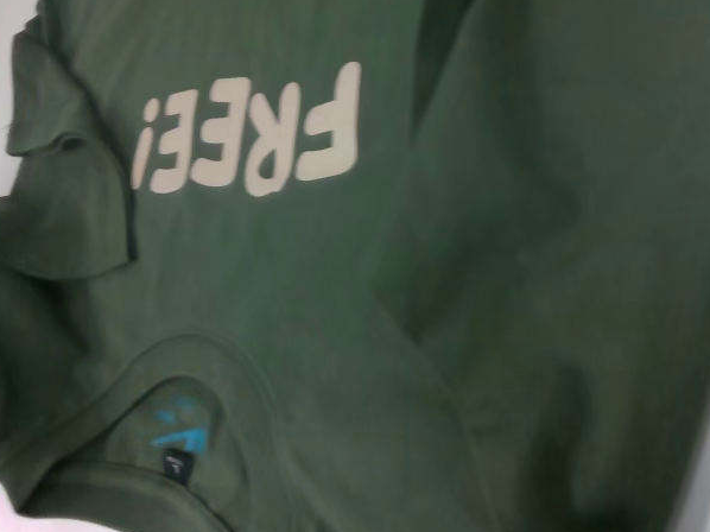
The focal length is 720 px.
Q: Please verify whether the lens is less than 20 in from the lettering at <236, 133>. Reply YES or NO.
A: YES
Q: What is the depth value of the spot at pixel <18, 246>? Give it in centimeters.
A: The depth is 44.9 cm.
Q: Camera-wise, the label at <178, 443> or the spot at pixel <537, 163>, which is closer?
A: Looks like the spot at pixel <537, 163>.
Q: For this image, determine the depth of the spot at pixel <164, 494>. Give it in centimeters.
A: 32.7 cm.
